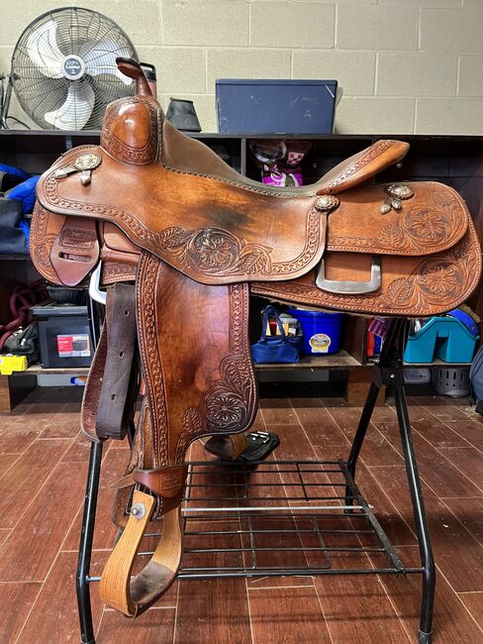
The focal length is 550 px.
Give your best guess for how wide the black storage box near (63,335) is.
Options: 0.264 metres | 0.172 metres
0.264 metres
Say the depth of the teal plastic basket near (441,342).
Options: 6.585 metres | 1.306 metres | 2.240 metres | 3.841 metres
2.240 metres
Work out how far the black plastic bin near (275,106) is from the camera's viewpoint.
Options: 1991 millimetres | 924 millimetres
1991 millimetres
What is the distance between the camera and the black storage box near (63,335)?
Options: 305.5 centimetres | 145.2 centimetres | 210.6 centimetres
210.6 centimetres
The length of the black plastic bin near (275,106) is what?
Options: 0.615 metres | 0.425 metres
0.425 metres
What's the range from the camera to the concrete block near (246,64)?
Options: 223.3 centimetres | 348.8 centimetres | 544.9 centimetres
223.3 centimetres
